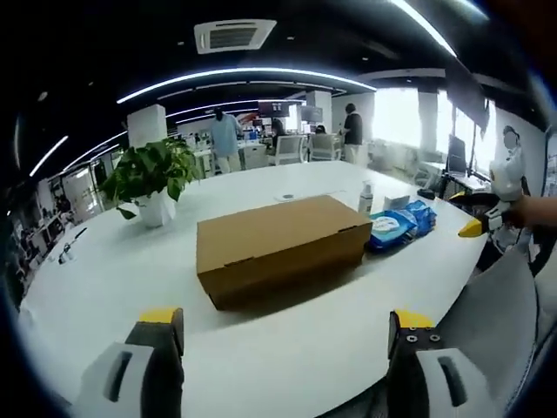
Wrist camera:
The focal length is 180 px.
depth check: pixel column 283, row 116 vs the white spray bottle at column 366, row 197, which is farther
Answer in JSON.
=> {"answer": "pixel column 283, row 116"}
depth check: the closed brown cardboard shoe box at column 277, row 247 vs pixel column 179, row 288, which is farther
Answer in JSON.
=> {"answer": "pixel column 179, row 288"}
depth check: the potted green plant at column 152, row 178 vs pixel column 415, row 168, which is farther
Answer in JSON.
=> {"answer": "pixel column 415, row 168"}
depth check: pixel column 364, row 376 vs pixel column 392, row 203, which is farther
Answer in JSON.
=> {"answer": "pixel column 392, row 203"}
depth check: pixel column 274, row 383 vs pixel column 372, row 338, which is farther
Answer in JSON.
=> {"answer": "pixel column 372, row 338"}
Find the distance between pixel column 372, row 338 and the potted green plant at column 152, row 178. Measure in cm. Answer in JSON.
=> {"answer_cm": 63.6}
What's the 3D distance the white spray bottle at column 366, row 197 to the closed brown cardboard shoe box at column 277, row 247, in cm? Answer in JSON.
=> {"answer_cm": 29.4}
